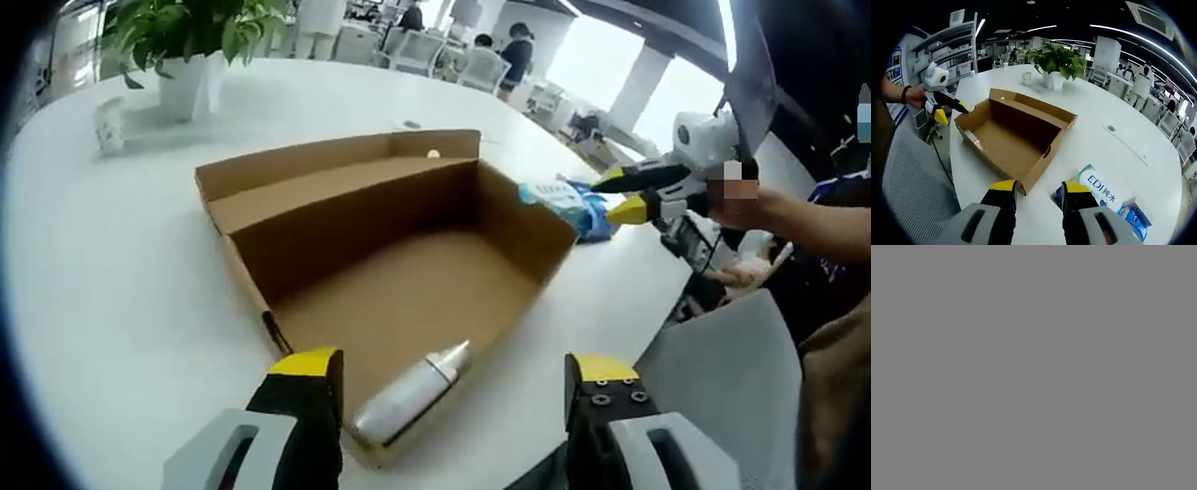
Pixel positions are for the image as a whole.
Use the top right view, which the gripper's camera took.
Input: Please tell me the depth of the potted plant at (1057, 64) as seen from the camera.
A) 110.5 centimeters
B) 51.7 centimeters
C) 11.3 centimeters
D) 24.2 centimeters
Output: B
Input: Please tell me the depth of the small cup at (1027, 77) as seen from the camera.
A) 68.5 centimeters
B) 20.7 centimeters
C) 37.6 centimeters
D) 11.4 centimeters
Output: A
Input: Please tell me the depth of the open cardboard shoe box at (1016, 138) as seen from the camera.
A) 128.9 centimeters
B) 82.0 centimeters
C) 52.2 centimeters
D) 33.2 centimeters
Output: D
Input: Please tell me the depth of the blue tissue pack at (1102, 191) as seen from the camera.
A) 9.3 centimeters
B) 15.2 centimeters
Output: B
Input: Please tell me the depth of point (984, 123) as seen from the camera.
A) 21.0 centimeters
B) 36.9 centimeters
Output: B
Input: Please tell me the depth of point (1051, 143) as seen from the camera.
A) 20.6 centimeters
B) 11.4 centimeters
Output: A
